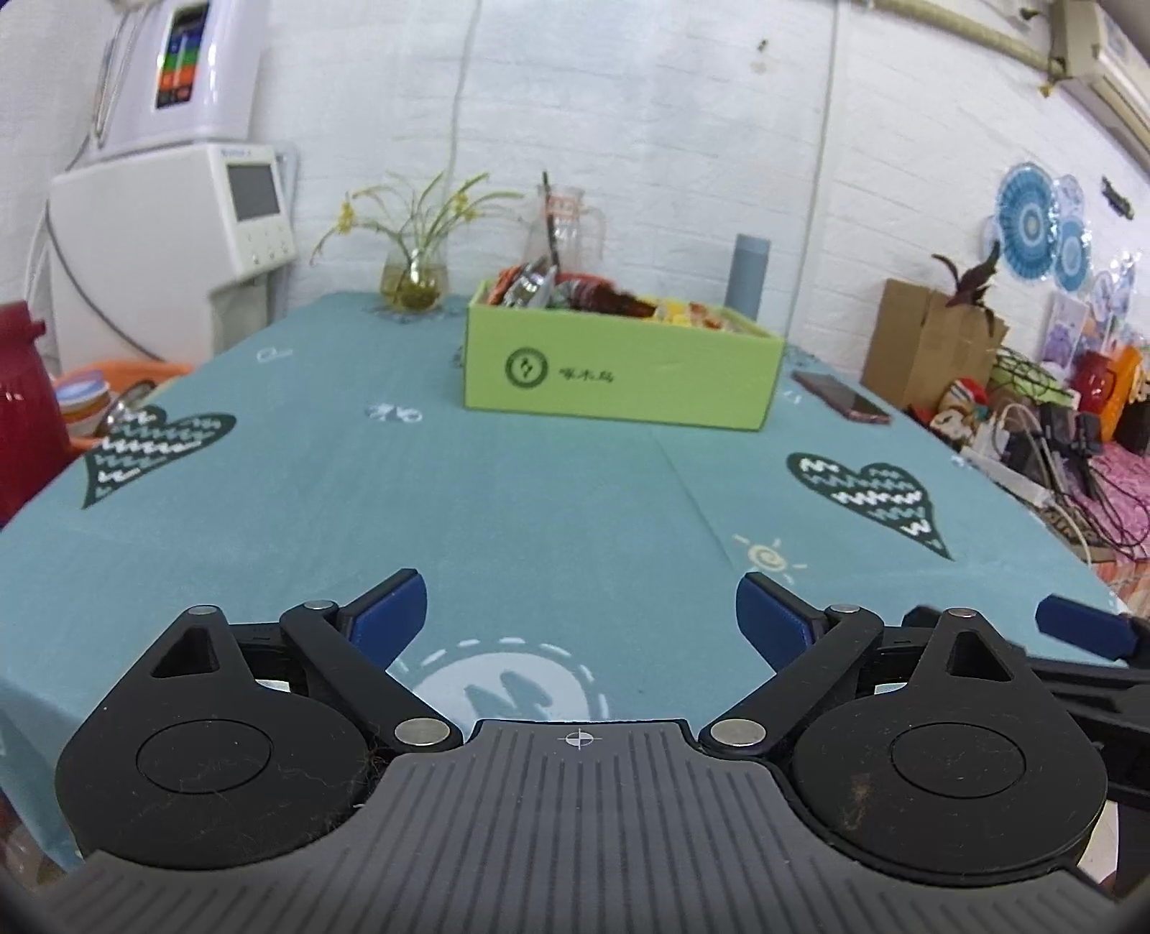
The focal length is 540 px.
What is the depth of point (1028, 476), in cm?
66.9
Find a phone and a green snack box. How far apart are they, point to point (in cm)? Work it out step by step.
Phone: at (839, 396), depth ≈ 63.2 cm
Green snack box: at (620, 374), depth ≈ 45.7 cm
Gap in the image plane ≈ 29.6 cm
Depth gap = 63.2 - 45.7 = 17.5 cm
Distance = √(gap in the image plane² + depth gap²) = √(29.6² + 17.5²) = 34.4 cm
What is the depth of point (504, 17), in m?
0.70
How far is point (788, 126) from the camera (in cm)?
83.2
